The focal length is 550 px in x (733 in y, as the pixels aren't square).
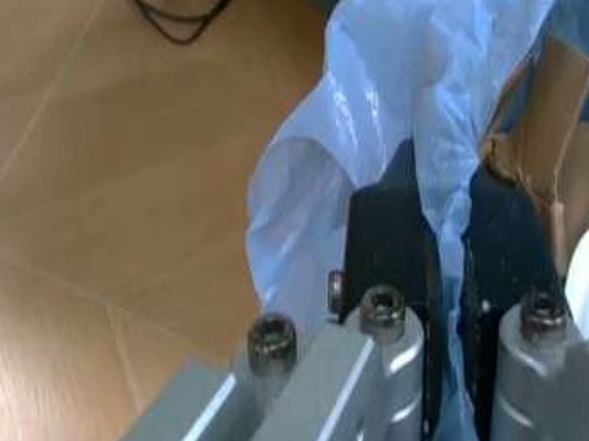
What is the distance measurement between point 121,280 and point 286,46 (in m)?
0.451

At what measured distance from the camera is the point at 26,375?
2.645 feet

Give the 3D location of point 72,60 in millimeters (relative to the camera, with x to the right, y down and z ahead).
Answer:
(-353, -196, 951)

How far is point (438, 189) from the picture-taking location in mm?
104

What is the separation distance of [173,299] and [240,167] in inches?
8.06

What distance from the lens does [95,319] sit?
85.0 centimetres

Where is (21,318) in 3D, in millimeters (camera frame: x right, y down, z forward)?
(-363, 97, 824)

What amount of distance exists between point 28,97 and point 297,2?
1.645 feet

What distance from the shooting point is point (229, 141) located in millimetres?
991

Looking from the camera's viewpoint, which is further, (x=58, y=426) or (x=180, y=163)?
(x=180, y=163)

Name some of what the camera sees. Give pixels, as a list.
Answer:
- brown torn carton [547, 124]

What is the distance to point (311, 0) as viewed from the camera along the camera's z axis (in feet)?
3.726

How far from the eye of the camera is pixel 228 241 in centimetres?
93.9

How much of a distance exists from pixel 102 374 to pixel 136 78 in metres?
0.367

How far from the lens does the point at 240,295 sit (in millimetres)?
920

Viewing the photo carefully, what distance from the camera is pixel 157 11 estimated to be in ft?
3.362

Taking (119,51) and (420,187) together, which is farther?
(119,51)

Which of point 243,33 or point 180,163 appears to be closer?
point 180,163
